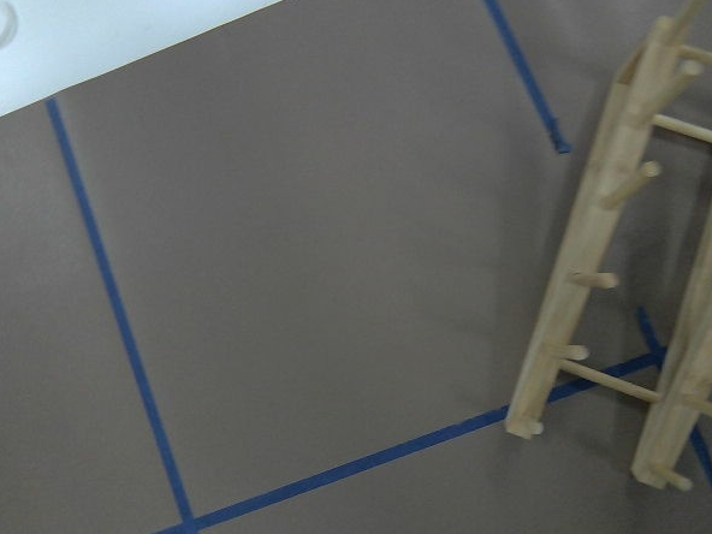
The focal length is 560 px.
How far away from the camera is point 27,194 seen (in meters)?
0.50

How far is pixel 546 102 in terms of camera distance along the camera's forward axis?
46.7cm

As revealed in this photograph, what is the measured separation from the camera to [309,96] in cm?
48.8

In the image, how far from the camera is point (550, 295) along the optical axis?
0.43m

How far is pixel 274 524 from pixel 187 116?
0.35 metres

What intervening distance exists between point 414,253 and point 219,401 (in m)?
0.20

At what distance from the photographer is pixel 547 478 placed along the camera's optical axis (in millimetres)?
434

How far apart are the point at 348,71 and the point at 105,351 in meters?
0.32

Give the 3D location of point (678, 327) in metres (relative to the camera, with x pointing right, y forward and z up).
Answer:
(0.254, 0.434, -0.048)

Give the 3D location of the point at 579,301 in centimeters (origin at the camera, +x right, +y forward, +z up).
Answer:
(16.4, 40.8, -2.5)

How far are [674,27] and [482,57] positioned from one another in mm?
145

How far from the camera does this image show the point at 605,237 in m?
0.40

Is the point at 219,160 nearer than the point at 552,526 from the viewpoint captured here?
No

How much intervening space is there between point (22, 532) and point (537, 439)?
433mm

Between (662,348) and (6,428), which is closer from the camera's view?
(662,348)

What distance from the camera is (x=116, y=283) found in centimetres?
48.7

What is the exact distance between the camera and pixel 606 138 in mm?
446

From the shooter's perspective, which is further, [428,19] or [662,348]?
[428,19]

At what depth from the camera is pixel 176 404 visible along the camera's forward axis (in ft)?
1.54

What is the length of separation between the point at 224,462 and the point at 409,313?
0.641 feet

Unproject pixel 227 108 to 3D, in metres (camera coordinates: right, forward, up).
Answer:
(-0.113, 0.495, 0.139)
